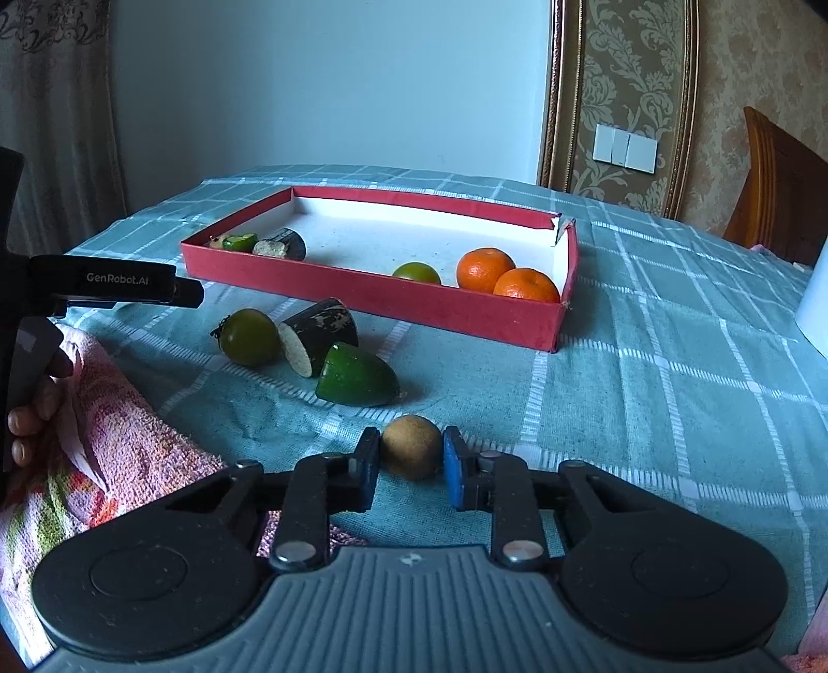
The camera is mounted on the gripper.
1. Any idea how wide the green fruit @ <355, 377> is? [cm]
From the image, the width of the green fruit @ <355, 377> is estimated at 2.6 centimeters.
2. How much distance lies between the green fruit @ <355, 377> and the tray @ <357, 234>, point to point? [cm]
Going straight from the green fruit @ <355, 377> to the tray @ <357, 234> covers 23.1 centimeters.
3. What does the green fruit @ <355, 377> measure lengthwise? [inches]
A ruler laid along the green fruit @ <355, 377> would read about 1.5 inches.
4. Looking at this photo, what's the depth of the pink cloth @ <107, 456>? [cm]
The pink cloth @ <107, 456> sits 13.5 centimeters from the camera.
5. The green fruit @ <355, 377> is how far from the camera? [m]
In this image, the depth of the green fruit @ <355, 377> is roughly 0.178 meters.
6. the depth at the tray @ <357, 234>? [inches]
The depth of the tray @ <357, 234> is 14.6 inches.
